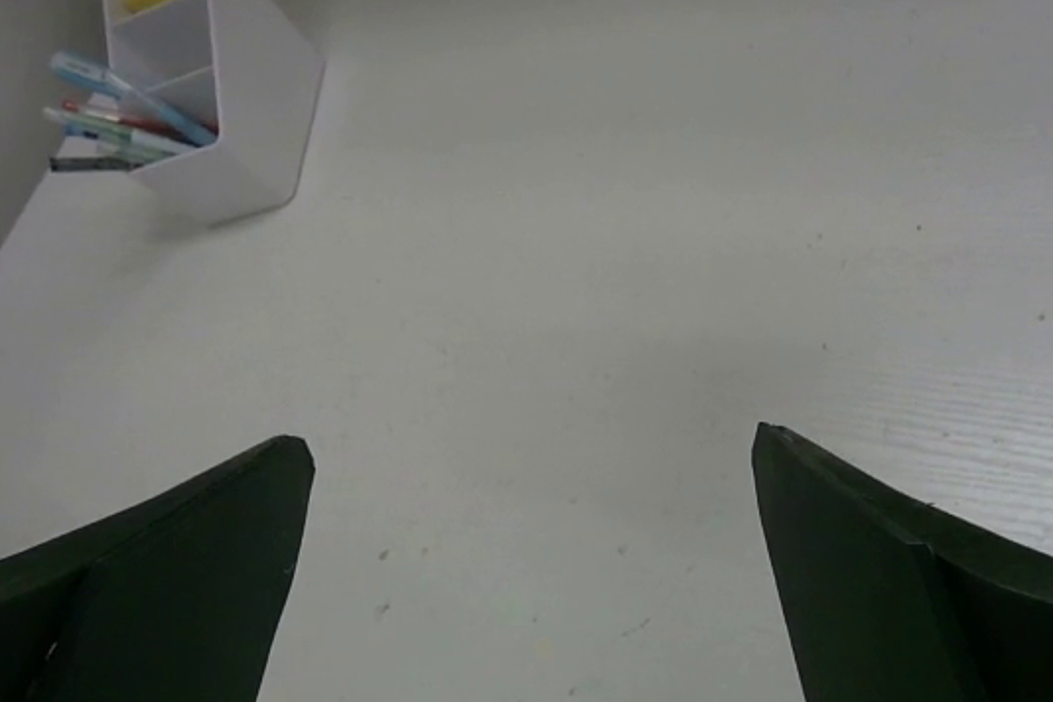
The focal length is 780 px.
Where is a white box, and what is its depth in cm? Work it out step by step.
Pixel: (249, 174)
Edge pixels: (133, 82), (313, 47)
Span in the image = sqrt((313 - 133)^2 + (82 - 47)^2) = 183 px
True span: about 12.8 cm
Depth = focal length * true span / span in the image = 780 * 12.8 / 183 = 54.6 cm
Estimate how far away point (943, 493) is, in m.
0.31
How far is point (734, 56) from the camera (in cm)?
44.7
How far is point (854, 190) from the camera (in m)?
0.38
